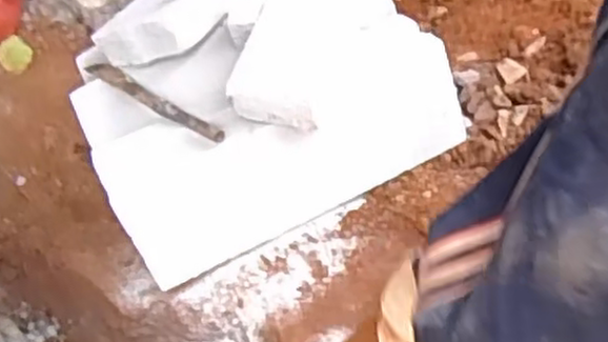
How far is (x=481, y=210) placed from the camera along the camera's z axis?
645 mm

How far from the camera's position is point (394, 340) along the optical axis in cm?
105.8

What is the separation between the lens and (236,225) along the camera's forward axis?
1.297m

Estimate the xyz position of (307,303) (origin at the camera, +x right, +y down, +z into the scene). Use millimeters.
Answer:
(6, 223, 1276)

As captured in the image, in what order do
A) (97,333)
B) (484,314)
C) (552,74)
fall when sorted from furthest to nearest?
1. (97,333)
2. (552,74)
3. (484,314)

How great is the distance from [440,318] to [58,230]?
1.071 m

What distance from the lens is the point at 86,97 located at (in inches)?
54.83

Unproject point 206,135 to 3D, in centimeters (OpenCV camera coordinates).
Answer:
(-15.6, -5.7, 121.7)

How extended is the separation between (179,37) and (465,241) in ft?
2.807

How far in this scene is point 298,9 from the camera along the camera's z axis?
53.55 inches

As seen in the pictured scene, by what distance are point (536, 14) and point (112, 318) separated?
1049 millimetres

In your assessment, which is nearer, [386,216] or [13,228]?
[386,216]

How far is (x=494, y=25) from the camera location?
5.266ft

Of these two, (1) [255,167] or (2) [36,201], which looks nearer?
(1) [255,167]

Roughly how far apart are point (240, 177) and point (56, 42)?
75.1cm

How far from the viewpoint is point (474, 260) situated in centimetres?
63.3

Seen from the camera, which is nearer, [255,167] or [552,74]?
[255,167]

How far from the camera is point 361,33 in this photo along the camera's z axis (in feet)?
4.376

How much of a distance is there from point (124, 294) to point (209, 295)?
170 mm

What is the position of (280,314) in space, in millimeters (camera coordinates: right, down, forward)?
(-40, 242, 1279)

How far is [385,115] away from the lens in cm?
133.5

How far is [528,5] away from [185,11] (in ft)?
2.392

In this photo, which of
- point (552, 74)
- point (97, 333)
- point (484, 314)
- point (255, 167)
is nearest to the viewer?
point (484, 314)
